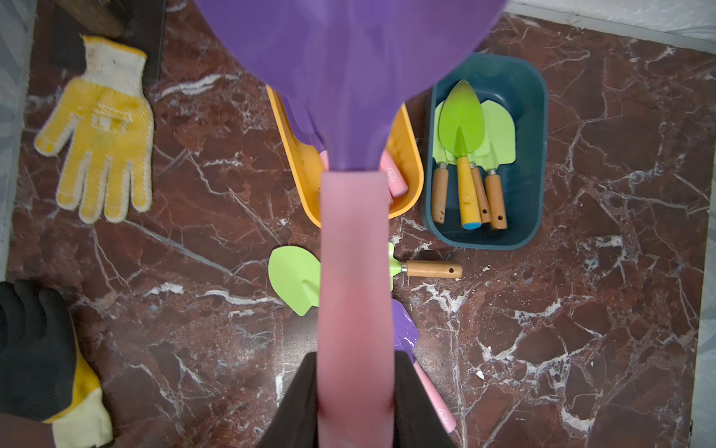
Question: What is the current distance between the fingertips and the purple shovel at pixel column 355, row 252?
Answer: Right now, the purple shovel at pixel column 355, row 252 is 5.1cm from the gripper tips.

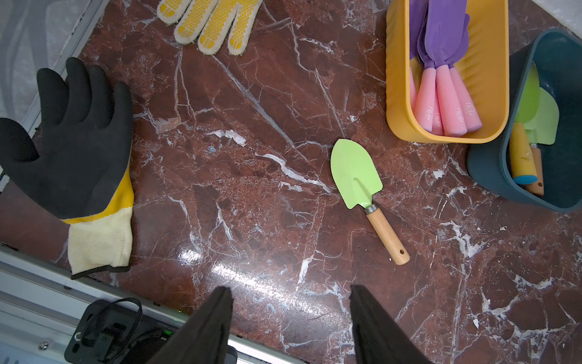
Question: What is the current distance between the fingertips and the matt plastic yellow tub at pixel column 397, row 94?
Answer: Right now, the matt plastic yellow tub at pixel column 397, row 94 is 29.7cm from the gripper tips.

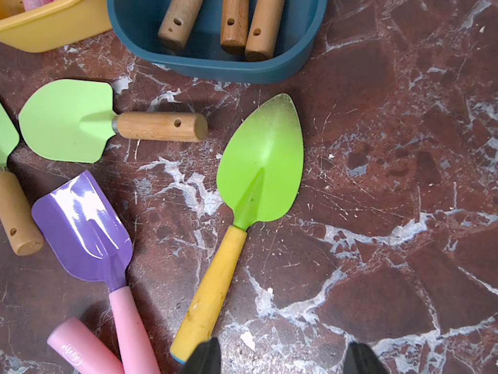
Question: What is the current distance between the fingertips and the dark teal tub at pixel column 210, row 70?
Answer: Right now, the dark teal tub at pixel column 210, row 70 is 19.6cm from the gripper tips.

